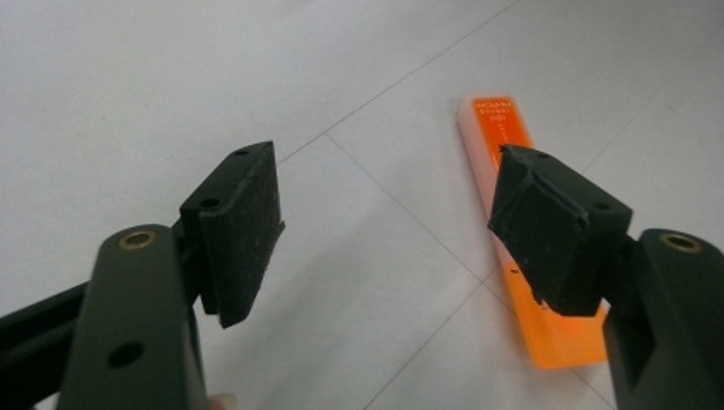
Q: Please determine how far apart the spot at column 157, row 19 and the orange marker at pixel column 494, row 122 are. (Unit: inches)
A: 7.1 inches
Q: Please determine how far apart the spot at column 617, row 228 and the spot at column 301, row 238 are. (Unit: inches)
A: 4.1 inches
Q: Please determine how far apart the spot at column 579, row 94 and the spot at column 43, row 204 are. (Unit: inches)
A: 9.7 inches
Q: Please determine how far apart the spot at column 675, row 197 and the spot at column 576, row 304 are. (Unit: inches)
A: 4.9 inches
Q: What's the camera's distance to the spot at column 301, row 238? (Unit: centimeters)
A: 14.5 centimeters
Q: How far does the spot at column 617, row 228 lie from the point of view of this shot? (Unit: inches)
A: 2.9 inches
